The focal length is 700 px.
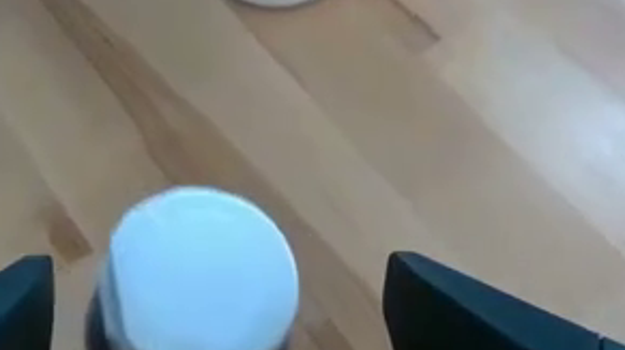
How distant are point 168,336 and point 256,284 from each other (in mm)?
13

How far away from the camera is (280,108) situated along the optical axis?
9.13 inches

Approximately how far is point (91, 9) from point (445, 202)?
0.441ft

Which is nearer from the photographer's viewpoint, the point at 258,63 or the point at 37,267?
the point at 37,267

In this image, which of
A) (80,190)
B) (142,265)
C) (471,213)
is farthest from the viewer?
(471,213)

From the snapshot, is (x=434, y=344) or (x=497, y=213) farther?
(x=497, y=213)

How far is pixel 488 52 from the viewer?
10.37 inches

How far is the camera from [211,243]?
9.4cm

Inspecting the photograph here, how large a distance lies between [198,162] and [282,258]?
126 mm

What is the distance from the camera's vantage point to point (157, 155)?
0.699ft

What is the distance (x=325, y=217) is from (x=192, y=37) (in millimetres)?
79

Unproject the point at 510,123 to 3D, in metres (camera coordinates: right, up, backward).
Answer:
(0.063, 0.017, -0.249)

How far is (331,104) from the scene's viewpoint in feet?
0.78

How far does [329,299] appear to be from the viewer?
20.3cm

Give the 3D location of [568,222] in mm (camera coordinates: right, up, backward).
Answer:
(76, -14, -234)

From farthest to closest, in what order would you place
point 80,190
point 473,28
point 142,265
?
point 473,28 > point 80,190 > point 142,265

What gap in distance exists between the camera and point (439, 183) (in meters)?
0.23

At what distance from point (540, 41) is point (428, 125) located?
61 mm

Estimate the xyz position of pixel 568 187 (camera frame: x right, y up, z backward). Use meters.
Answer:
(0.078, -0.004, -0.241)

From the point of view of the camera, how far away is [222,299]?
3.56 inches

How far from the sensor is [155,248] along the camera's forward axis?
9.2 cm

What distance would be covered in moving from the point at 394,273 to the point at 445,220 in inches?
4.52

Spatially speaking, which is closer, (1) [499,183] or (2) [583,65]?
(1) [499,183]
